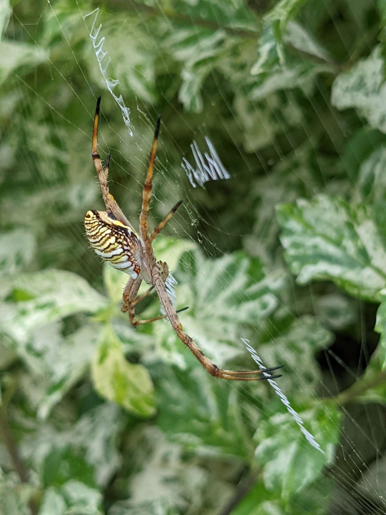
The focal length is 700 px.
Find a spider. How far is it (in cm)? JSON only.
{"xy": [142, 255], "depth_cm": 14.1}
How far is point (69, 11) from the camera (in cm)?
14.3
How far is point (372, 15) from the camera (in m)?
0.149
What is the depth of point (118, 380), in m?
0.151
